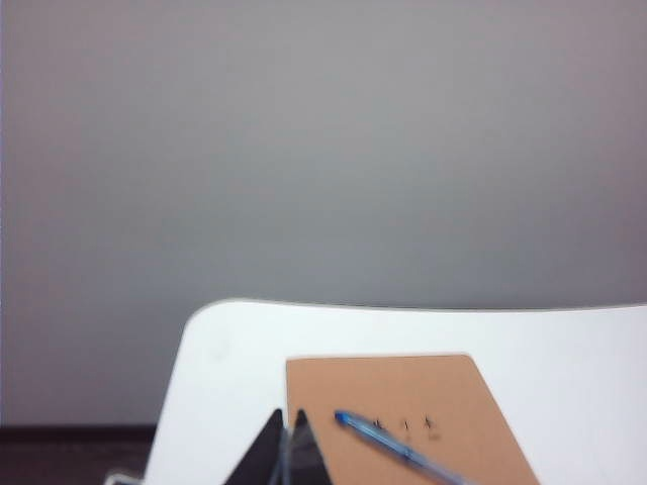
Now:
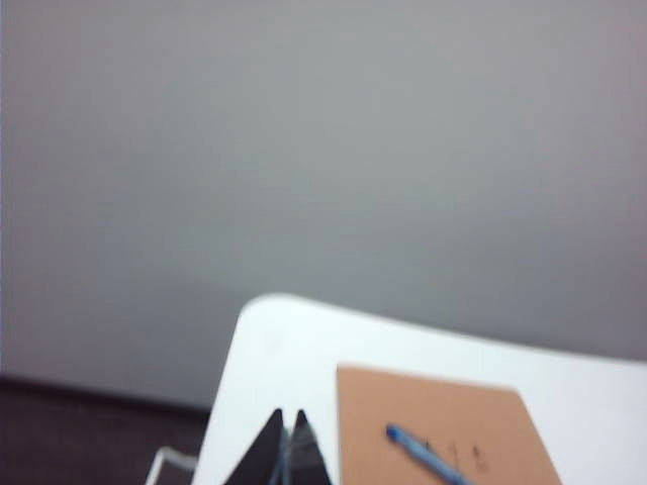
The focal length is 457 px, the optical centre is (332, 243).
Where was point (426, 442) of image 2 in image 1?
[376, 421]
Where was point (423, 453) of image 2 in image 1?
[372, 432]
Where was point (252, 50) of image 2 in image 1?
[171, 57]
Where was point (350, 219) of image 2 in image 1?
[305, 211]
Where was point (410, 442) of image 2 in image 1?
[359, 424]
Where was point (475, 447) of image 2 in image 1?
[427, 417]
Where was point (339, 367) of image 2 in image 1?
[288, 360]
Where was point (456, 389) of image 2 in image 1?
[407, 363]
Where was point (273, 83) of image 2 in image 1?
[200, 87]
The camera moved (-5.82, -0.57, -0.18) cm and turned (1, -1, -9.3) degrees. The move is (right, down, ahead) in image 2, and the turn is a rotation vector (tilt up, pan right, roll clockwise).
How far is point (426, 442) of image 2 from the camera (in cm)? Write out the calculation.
In image 1: (376, 421)
Lens distortion: small
With the camera's turn undone = (376, 421) rotated by (-1, 1, 9.3) degrees = (354, 436)
Disparity in x = 354 - 426 = -72 px
Pixels from centre = 354 - 332 = 22 px
Depth = (focal length * move right - pixels from centre * move ahead) / disparity = (457 * (-5.82) - 22 * (-0.18)) / (-72) = (-2659.74 - (-3.96)) / (-72) = -2655.78 / (-72) = 36.9 cm
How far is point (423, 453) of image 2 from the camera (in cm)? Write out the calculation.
In image 1: (372, 432)
Lens distortion: small
With the camera's turn undone = (372, 432) rotated by (-1, 1, 9.3) degrees = (348, 446)
Disparity in x = 348 - 423 = -75 px
Pixels from centre = 348 - 332 = 16 px
Depth = (focal length * move right - pixels from centre * move ahead) / disparity = (457 * (-5.82) - 16 * (-0.18)) / (-75) = (-2659.74 - (-2.88)) / (-75) = -2656.86 / (-75) = 35.4 cm
